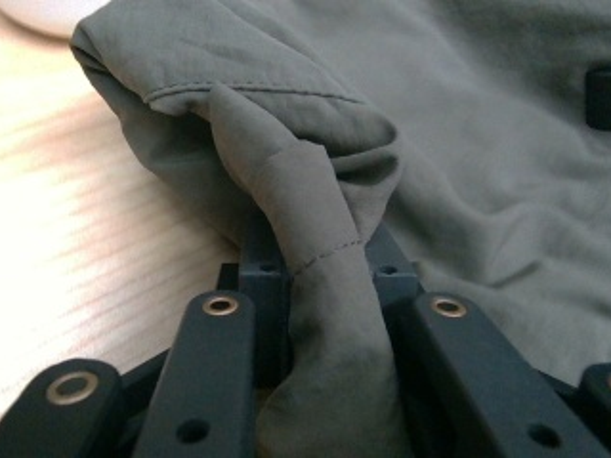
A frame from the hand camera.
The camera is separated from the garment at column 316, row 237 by 3.0 in.
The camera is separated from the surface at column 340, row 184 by 3.7 in.
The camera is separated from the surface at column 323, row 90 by 3.6 in.
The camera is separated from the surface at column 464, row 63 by 6.7 in.
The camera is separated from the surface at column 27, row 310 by 3.8 in.
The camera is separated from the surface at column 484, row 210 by 4.7 in.
